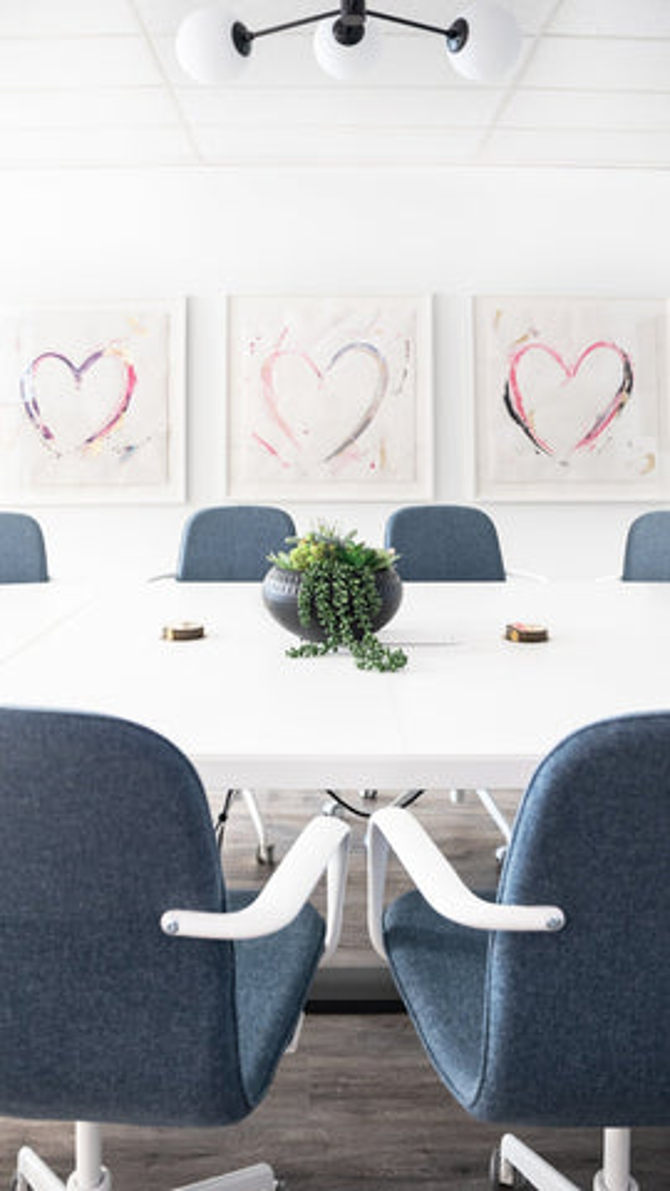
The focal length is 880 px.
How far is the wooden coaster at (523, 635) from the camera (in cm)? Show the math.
Endpoints: (504, 633), (548, 634)
Actual size ≈ 9.6 cm
Apparent size = √((548 − 504)² + (634 − 633)²) = 44 px
Depth = focal length × actual size / apparent size = 880 × 9.6 / 44 = 192.0 cm
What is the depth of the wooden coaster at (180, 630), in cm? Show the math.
Endpoints: (161, 633), (205, 630)
Actual size ≈ 9.5 cm
Apparent size = √((205 − 161)² + (633 − 630)²) = 44 px
Depth = focal length × actual size / apparent size = 880 × 9.5 / 44 = 190.0 cm
